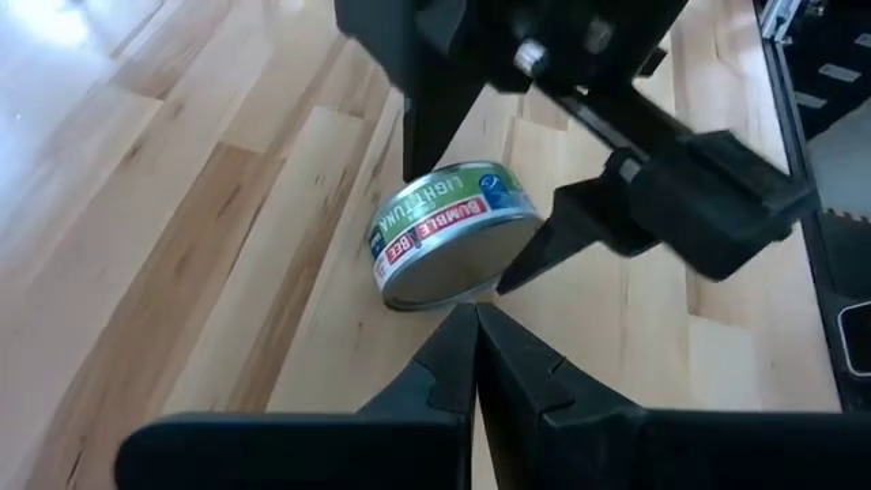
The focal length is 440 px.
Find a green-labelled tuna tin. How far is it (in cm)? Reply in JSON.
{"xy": [452, 230], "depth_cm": 17.6}
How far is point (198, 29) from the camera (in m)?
0.310
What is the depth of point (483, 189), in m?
0.184
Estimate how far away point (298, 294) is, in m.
0.235
